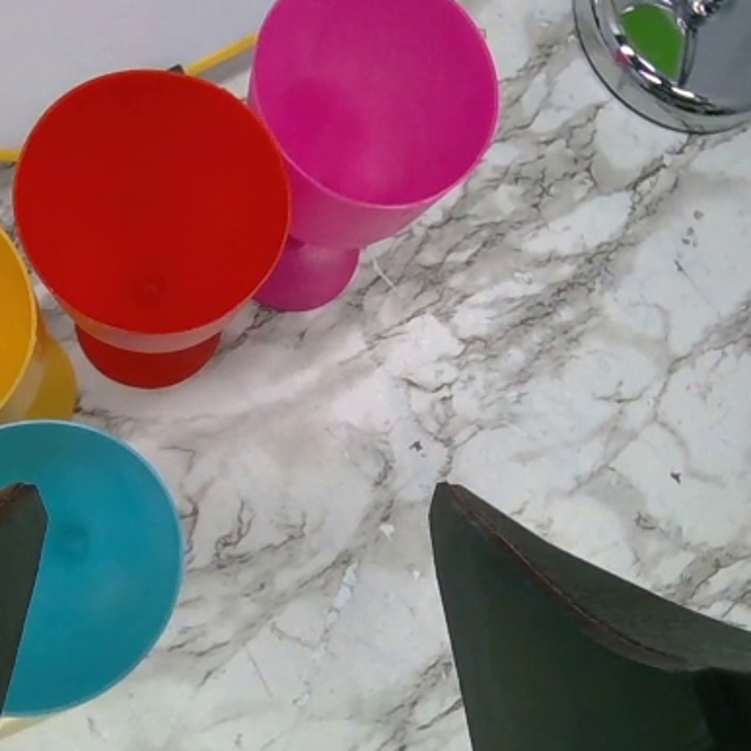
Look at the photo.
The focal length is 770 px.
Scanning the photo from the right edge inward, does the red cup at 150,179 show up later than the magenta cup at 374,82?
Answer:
yes
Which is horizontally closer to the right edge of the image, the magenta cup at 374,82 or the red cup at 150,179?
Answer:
the magenta cup
